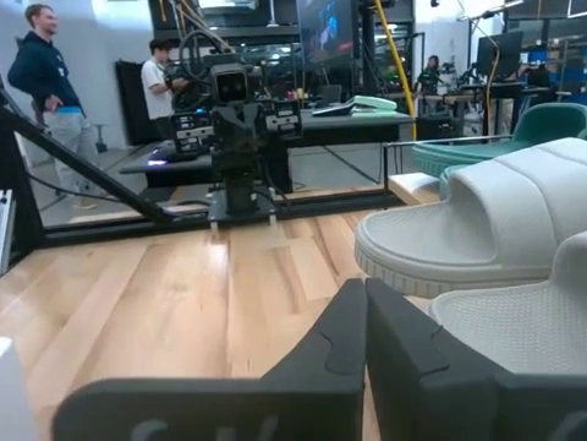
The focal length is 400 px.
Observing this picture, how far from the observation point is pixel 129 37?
5407mm

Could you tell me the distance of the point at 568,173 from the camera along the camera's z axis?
16.4 cm

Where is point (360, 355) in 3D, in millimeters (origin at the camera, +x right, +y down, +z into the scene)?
(11, 22, 63)

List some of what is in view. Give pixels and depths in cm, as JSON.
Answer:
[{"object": "table", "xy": [186, 282], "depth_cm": 55.6}]

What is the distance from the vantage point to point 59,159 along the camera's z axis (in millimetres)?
702

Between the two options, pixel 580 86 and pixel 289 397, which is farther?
pixel 580 86

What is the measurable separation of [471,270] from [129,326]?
41.1 cm

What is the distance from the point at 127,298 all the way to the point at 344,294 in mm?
498

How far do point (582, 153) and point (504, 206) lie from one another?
0.185 feet

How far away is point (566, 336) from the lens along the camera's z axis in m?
0.101

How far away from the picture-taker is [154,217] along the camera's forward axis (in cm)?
75.3

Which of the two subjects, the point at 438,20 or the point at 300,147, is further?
the point at 438,20

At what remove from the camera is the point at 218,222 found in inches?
29.16

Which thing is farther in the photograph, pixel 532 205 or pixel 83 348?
pixel 83 348

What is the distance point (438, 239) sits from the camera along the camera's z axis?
0.616ft

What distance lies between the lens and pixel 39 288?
58.0 centimetres

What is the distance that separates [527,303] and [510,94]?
5.475 metres

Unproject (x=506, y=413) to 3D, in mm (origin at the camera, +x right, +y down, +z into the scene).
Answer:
(21, 19, 38)
